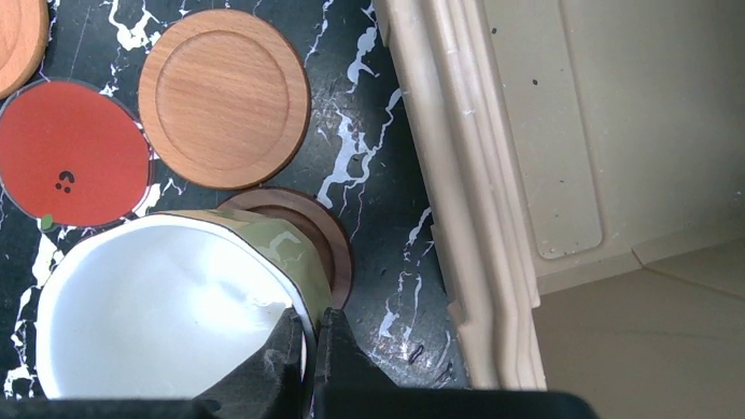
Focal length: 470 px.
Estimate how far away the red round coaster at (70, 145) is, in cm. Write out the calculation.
Actual span: about 7.7 cm
Edge pixels: (64, 224), (79, 83)
Span in the image = sqrt((79 - 64)^2 + (224 - 83)^2) = 142 px
Depth = focal length * actual span / span in the image = 470 * 7.7 / 142 = 25.5 cm
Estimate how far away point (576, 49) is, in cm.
23.3
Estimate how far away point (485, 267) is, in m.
0.086
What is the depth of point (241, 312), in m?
0.175
